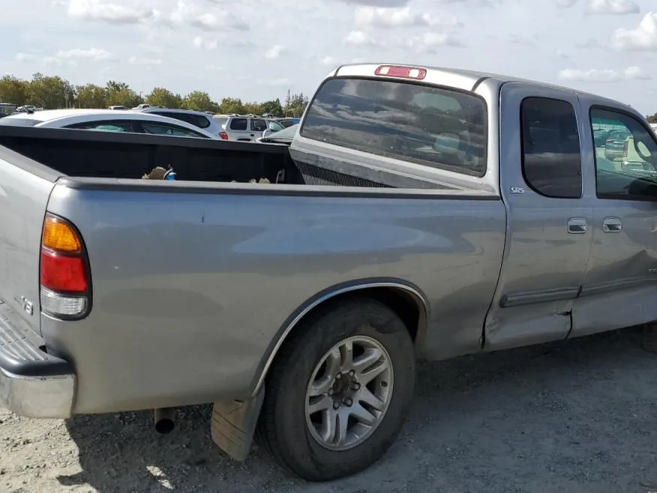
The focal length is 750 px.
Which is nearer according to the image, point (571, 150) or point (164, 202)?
point (164, 202)

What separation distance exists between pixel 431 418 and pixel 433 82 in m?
1.95

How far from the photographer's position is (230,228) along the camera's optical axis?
2.85 m

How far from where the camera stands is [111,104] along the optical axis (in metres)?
75.6

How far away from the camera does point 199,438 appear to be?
3.86m

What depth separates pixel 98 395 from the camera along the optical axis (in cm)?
275

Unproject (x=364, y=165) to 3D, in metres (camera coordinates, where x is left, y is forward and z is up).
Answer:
(-0.22, 4.64, 0.50)

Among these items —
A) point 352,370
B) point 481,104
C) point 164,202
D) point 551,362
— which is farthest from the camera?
point 551,362

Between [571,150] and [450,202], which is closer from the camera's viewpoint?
[450,202]

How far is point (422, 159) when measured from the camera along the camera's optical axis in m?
4.38

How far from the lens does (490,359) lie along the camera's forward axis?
5.35m

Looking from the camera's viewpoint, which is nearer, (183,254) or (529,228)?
(183,254)

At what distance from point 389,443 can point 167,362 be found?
136 centimetres

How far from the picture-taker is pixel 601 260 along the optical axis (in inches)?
177

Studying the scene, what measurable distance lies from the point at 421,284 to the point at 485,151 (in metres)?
0.94

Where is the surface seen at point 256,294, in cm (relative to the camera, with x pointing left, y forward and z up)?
(28, 296, -19)

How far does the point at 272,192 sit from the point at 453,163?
1540 millimetres

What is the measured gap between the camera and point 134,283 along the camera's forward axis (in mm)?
2673

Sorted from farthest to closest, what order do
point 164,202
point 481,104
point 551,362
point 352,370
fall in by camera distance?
point 551,362
point 481,104
point 352,370
point 164,202

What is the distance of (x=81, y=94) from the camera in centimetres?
7717

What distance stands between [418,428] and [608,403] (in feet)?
4.50

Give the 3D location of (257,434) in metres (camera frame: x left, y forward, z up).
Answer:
(0.32, 3.44, -0.86)

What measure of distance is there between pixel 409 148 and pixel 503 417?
167 cm
